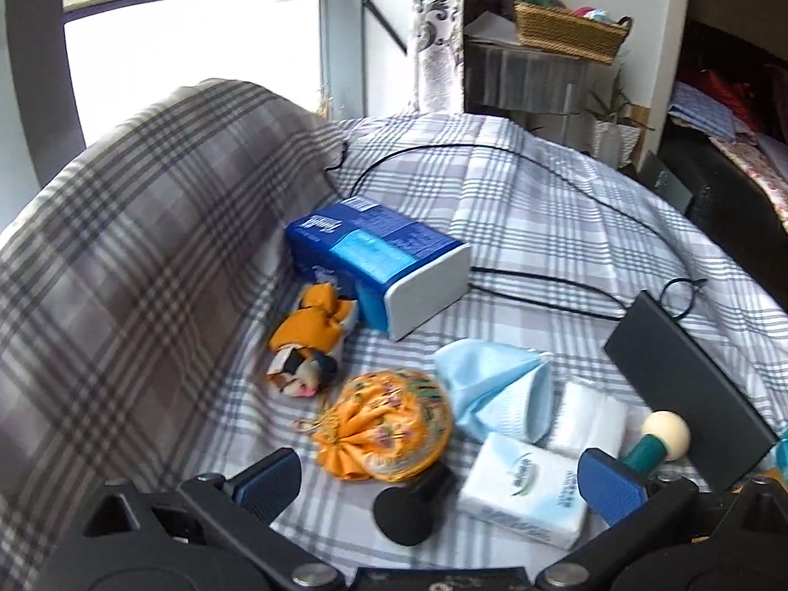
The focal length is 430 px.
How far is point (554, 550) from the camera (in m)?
0.233
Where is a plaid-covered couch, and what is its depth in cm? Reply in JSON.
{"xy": [547, 209], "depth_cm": 52.0}
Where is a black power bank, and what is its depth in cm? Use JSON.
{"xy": [686, 393], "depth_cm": 27.7}
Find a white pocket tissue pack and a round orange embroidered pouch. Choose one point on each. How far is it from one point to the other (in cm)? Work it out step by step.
White pocket tissue pack: at (523, 496), depth ≈ 23.0 cm
Round orange embroidered pouch: at (388, 424), depth ≈ 24.7 cm
Difference across the image ≈ 8.6 cm
Depth difference = 24.7 - 23.0 = 1.7 cm
Distance = √(difference across the image² + depth difference²) = √(8.6² + 1.7²) = 8.8 cm
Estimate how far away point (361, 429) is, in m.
0.256
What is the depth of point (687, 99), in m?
1.026
